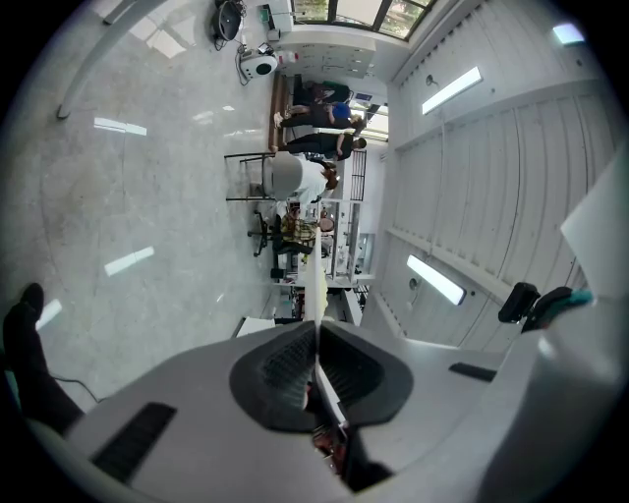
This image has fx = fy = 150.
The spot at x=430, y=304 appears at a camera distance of 175.5 cm.
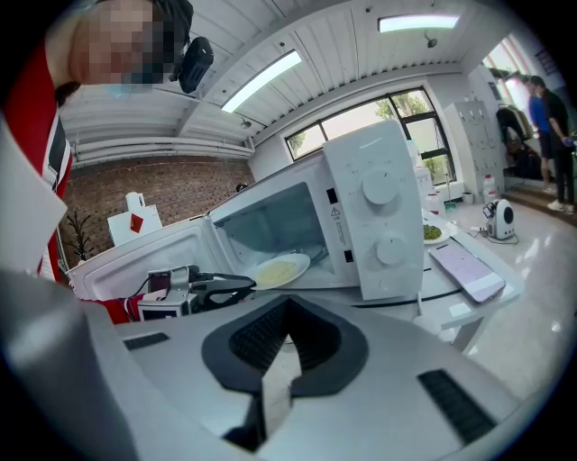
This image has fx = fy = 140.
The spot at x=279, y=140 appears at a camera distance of 266.9 cm.
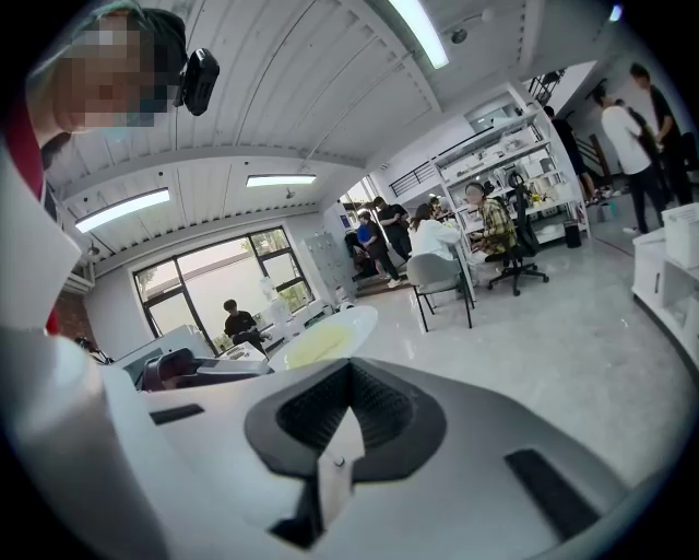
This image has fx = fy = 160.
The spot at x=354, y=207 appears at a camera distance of 469.7 cm.
